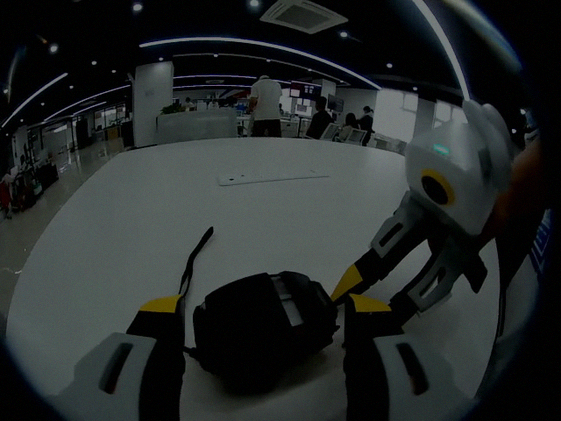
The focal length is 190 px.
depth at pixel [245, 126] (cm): 312.0
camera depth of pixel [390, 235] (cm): 13.7
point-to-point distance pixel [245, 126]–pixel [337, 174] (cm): 306.8
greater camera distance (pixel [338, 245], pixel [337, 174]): pixel [337, 174]
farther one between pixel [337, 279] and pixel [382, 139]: pixel [382, 139]
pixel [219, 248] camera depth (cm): 21.8
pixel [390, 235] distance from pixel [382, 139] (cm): 613.5
